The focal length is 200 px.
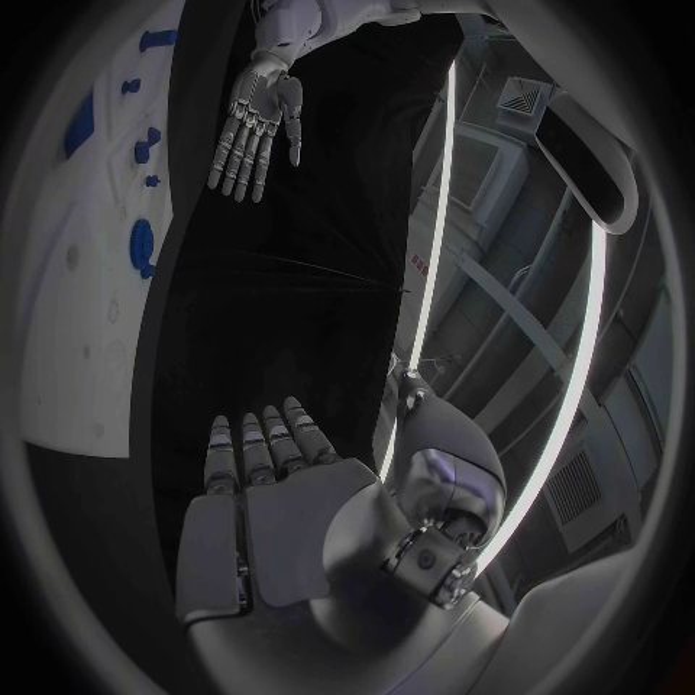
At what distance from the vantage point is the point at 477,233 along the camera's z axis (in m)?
1.835

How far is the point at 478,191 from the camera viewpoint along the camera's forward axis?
5.558 feet

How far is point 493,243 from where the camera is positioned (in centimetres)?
191.6

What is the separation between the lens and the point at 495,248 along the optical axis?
74.23 inches

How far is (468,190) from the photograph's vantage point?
1819 mm

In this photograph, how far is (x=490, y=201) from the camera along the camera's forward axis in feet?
5.218

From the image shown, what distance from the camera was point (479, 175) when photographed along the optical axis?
5.366 feet

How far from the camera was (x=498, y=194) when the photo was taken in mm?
1470

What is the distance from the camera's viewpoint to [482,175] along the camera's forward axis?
5.269 feet
